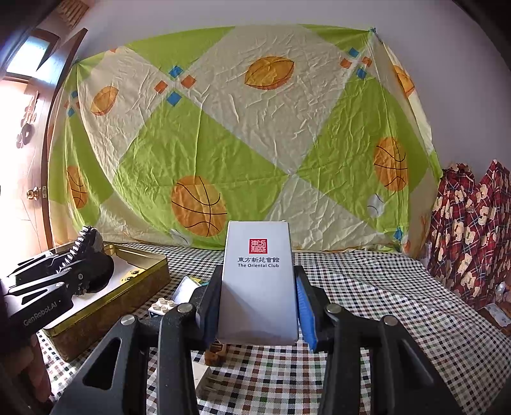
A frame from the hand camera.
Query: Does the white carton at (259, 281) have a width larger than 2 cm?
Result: Yes
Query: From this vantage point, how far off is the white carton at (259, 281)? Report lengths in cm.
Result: 10.3
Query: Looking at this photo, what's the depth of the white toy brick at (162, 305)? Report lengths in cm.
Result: 21.7
